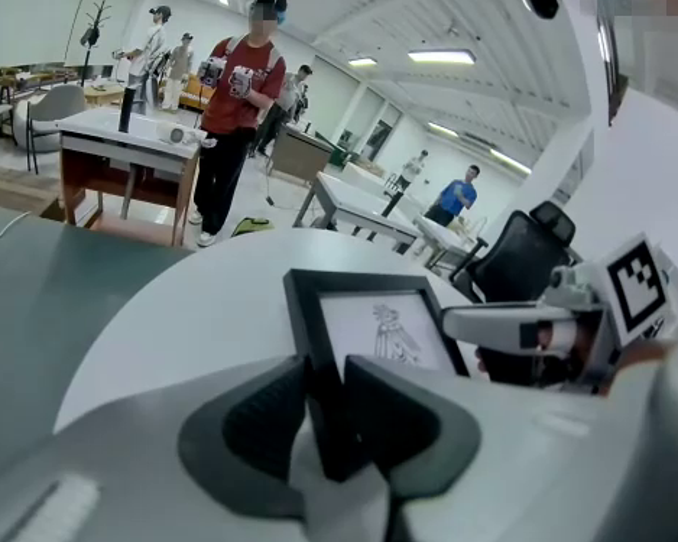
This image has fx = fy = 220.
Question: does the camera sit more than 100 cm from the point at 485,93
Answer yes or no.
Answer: yes

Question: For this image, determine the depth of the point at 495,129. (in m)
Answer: 3.639 m

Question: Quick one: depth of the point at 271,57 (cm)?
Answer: 85.0 cm

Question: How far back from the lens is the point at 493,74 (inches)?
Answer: 76.8 in

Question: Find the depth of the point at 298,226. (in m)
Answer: 1.399 m

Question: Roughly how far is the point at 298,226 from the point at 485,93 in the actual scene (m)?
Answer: 3.600 m

